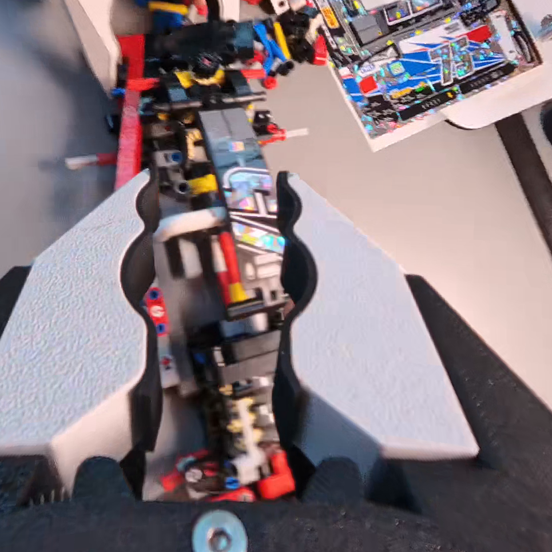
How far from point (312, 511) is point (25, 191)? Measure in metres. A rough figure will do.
~0.22 m
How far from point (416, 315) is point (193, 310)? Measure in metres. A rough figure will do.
~0.17 m
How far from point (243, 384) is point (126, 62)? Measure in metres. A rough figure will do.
~0.16 m
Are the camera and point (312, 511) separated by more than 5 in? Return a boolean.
false
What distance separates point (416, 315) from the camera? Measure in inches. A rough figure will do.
Around 3 in.
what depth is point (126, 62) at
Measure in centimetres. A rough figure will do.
Somewhere near 21 cm.
